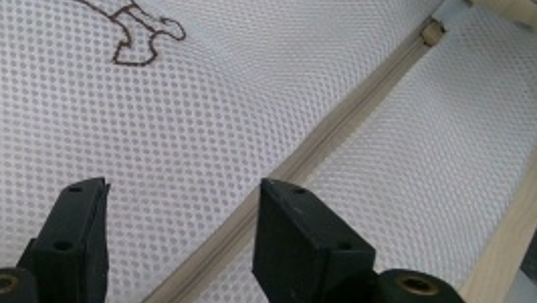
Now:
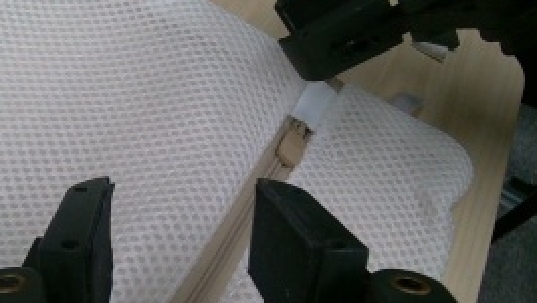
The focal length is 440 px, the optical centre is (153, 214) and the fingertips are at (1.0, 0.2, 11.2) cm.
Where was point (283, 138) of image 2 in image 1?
[411, 44]
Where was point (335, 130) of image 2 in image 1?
[460, 35]
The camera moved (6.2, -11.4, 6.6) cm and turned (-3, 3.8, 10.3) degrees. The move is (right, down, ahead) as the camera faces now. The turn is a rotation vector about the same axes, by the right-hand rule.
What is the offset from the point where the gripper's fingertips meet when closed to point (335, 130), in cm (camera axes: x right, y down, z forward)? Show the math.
Same point in image 1: (460, 35)
Lens distortion: small
Corrected for the turn = (460, 35) rotated by (3, -3.8, -10.3) degrees = (388, -34)
Parallax in y = -34 - 130 = -164 px
Pixels from centre = -34 - 214 = -248 px
Depth = (focal length * move down - pixels from centre * move ahead) / parallax = (440 * (-11.4) - (-248) * 6.6) / (-164) = (-5016 - (-1636.8)) / (-164) = -3379.2 / (-164) = 20.6 cm
Right of the camera = (x - centre x) * depth / focal length = (335 - 153) * 20.6 / 440 = 8.5 cm
Down from the camera = (y - centre y) * depth / focal length = (130 - 214) * 20.6 / 440 = -3.9 cm
Offset = (right, down, depth) - fingertips = (8.5, -3.9, 20.6) - (1.0, 0.2, 11.2) = (7.5, -4.1, 9.4) cm
Between the fingers? no
